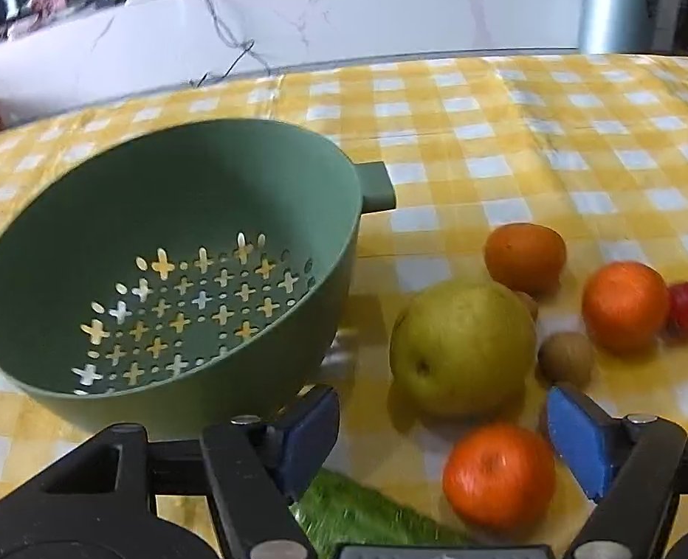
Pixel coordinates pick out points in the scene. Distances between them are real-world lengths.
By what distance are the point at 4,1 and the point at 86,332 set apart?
2.099m

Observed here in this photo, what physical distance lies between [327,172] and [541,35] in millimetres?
1648

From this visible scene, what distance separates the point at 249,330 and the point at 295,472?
7.77 inches

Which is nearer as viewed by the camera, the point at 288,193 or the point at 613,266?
the point at 613,266

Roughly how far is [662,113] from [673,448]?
1.525 feet

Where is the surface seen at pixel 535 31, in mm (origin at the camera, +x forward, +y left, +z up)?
(1591, -600, 815)

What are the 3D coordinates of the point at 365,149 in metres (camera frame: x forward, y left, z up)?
(0.425, -0.016, 0.102)

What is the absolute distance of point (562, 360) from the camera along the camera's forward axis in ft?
0.775

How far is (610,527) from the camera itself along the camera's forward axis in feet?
0.203

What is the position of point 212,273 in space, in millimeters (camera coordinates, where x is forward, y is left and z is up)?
(334, 81, 4)

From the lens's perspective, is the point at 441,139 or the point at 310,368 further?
the point at 441,139

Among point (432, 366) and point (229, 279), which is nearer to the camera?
point (432, 366)

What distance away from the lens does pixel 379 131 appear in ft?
1.461

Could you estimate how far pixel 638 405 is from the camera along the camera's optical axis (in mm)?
228

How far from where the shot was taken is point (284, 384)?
21.2cm

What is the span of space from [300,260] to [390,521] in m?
0.173

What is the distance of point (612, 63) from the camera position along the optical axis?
53.4 centimetres

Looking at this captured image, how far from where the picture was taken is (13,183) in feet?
1.536

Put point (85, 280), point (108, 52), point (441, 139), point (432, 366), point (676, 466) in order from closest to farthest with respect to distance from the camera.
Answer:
1. point (676, 466)
2. point (432, 366)
3. point (85, 280)
4. point (441, 139)
5. point (108, 52)

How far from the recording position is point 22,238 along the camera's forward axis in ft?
0.864

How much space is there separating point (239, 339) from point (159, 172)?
0.114 metres

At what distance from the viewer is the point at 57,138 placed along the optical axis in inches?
20.80

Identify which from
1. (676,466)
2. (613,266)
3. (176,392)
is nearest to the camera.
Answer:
(676,466)
